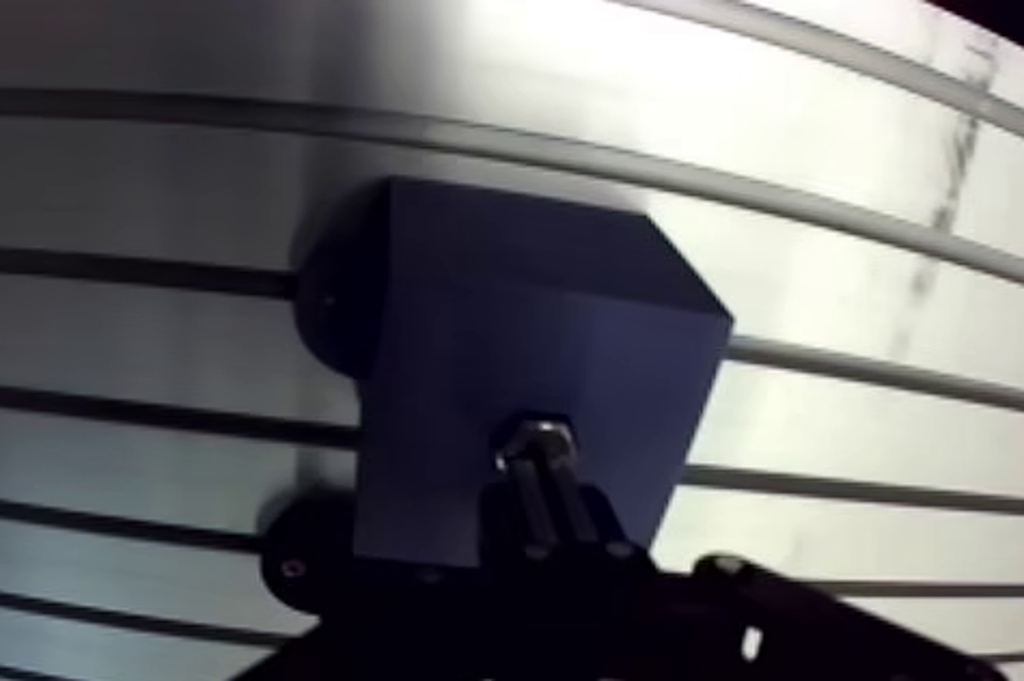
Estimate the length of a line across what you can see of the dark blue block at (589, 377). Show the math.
Physical span ≈ 7.4 cm
Edges: (371, 370), (709, 382)
Span in the image = √((709 − 371)² + (382 − 370)²) = 338 px
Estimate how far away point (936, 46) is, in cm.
19.1
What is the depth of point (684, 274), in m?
0.183
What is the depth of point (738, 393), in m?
0.256
